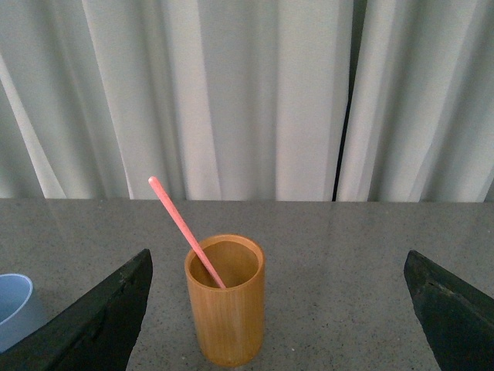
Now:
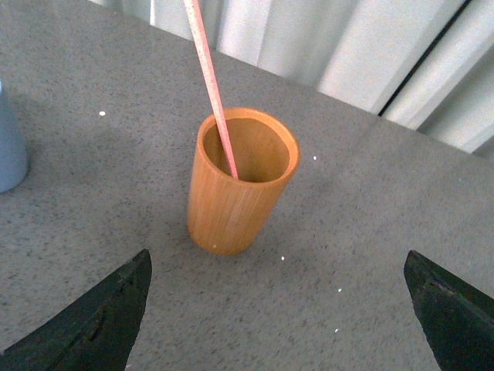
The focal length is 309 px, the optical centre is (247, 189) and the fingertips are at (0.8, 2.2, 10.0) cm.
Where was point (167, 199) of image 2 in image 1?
[178, 333]
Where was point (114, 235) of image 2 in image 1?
out of view
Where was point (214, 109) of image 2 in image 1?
[192, 245]
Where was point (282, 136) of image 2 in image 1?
[247, 245]
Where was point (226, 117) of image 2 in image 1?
[202, 247]
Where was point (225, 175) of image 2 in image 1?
[213, 289]
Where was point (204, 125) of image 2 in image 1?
[187, 258]
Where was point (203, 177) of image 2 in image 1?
[197, 297]
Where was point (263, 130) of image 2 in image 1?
[233, 246]
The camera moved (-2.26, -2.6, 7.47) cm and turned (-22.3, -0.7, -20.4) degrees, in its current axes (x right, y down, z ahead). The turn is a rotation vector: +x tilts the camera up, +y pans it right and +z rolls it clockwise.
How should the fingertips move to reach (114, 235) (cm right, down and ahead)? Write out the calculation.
In image 1: out of view, so can't triangulate
Estimated depth ≈ 30.0 cm
Right of the camera = (x - centre x) · depth / focal length = (114 - 247) · 30.0 / 309 = -12.9 cm
Down from the camera = (y - centre y) · depth / focal length = (235 - 189) · 30.0 / 309 = 4.5 cm
Offset = (right, down, depth) - fingertips = (-12.9, 4.5, 30.0) - (0.8, 2.2, 10.0) = (-13.7, 2.3, 20.0) cm
Would closing now pinch that exact spot? no
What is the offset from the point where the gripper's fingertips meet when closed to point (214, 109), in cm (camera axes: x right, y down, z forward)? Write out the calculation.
In image 1: (192, 245)
Lens distortion: small, but there's too little parallax to triangulate reliably
Estimated depth ≈ 22.7 cm
Right of the camera = (x - centre x) · depth / focal length = (214 - 247) · 22.7 / 309 = -2.4 cm
Down from the camera = (y - centre y) · depth / focal length = (109 - 189) · 22.7 / 309 = -5.9 cm
Offset = (right, down, depth) - fingertips = (-2.4, -5.9, 22.7) - (0.8, 2.2, 10.0) = (-3.2, -8.1, 12.7) cm
Would closing now pinch that exact spot? no
